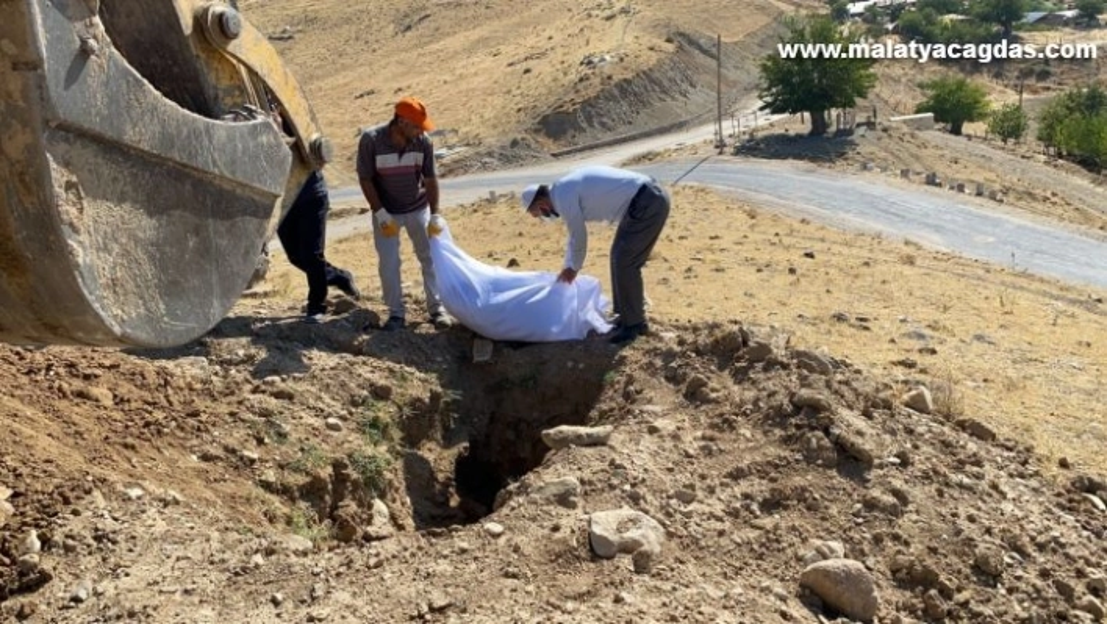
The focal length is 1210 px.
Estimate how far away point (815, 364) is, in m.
6.45
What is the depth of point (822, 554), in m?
5.07
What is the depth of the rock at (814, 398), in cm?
593.0
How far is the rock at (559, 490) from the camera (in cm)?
520.7
